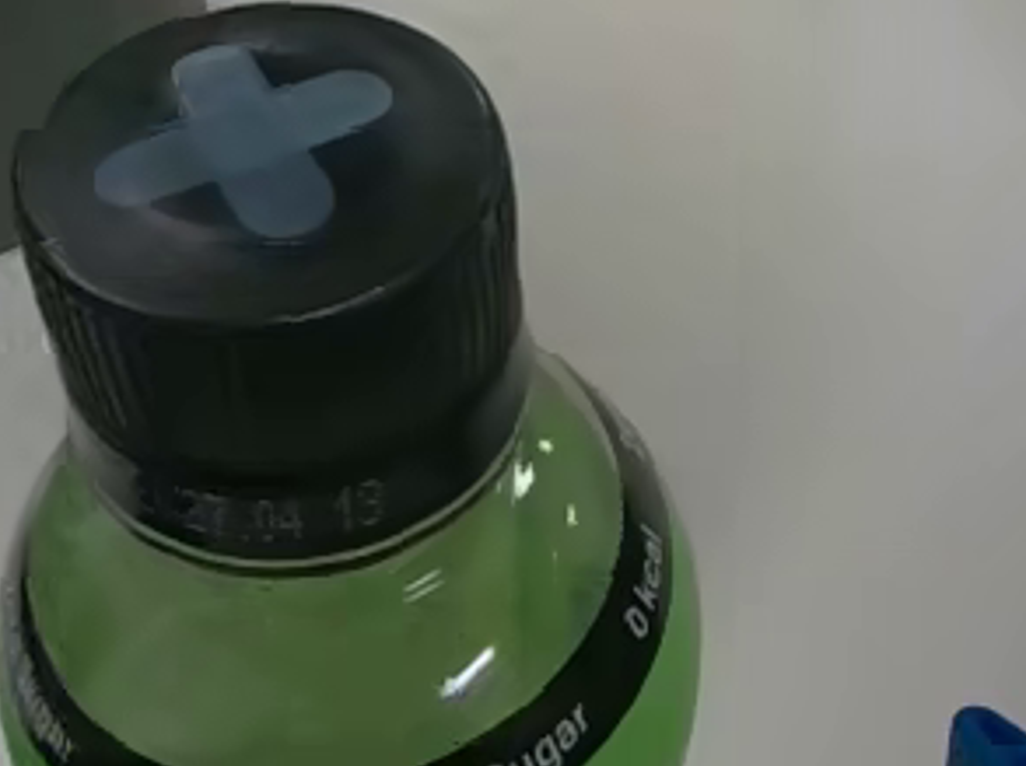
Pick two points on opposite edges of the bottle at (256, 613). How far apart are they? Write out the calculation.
Physical size ≈ 5.8 cm
Edges: (2, 604), (698, 630)
Apparent size = √((698 − 2)² + (630 − 604)²) = 696 px
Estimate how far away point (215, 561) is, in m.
0.090
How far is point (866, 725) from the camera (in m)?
0.271
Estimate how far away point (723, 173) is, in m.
0.373
